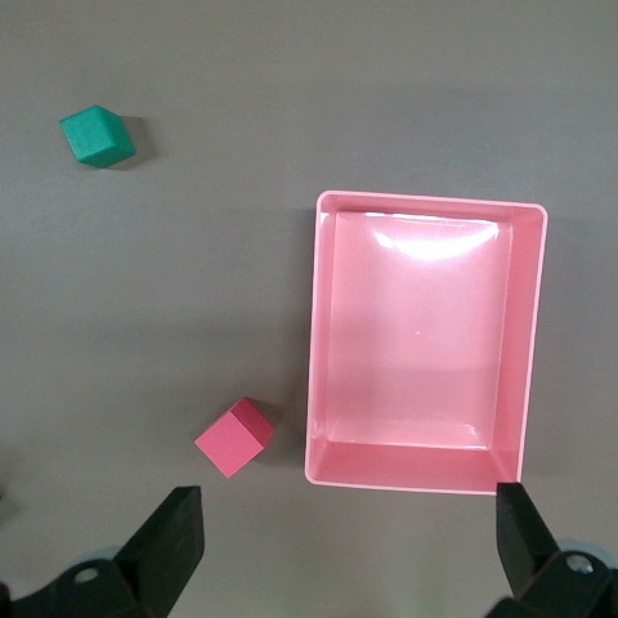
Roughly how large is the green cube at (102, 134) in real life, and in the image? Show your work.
Real size ≈ 6.4 cm
Edge pixels: (73, 148), (124, 125)
Size in pixels = √((124 - 73)² + (148 - 125)²) = 56 px
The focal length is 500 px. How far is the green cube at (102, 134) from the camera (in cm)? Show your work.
Distance = focal length × real size / size in pixels = 500 × 6.4 / 56 = 57.1 cm
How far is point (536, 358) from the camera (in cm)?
63.3
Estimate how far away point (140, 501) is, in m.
0.662
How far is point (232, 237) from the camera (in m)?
0.617
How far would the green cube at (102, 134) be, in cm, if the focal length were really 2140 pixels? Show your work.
Distance = focal length × real size / size in pixels = 2140 × 6.4 / 56 = 244.6 cm
